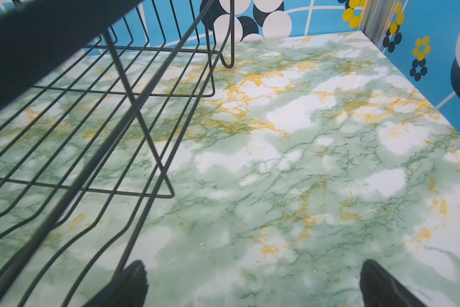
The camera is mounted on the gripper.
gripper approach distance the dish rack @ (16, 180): 107 mm.
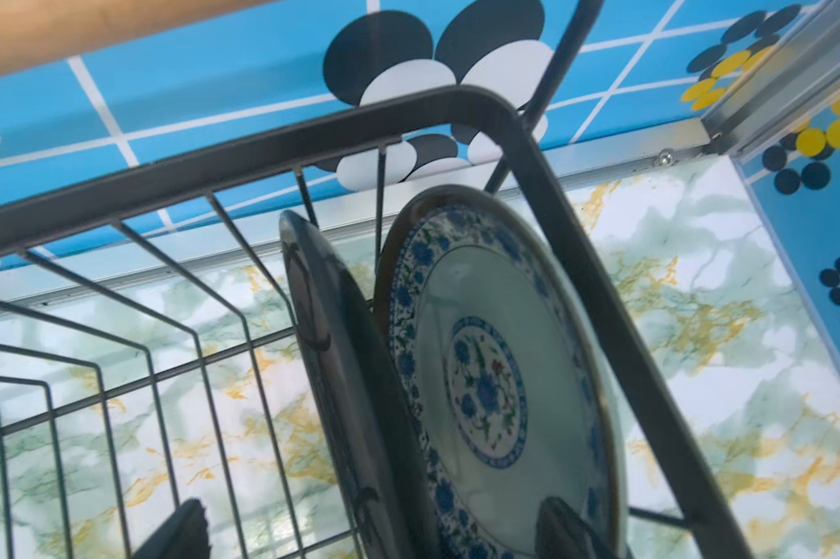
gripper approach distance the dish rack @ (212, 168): 47 mm.
